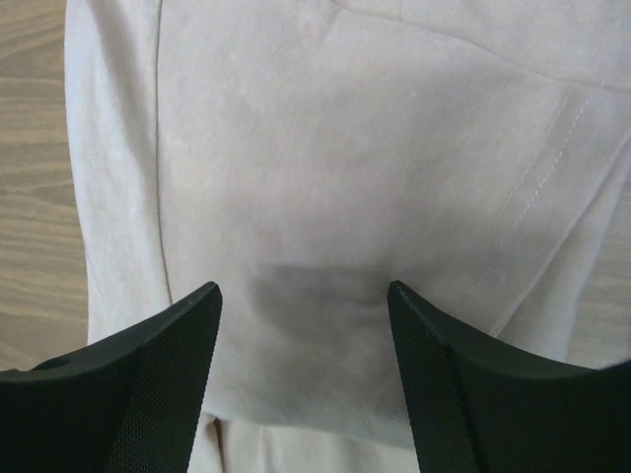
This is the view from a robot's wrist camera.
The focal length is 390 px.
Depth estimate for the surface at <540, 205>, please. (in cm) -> 12.8
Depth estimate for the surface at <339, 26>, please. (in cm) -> 14.5
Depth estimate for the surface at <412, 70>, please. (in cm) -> 13.7
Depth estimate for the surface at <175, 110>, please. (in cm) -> 18.0
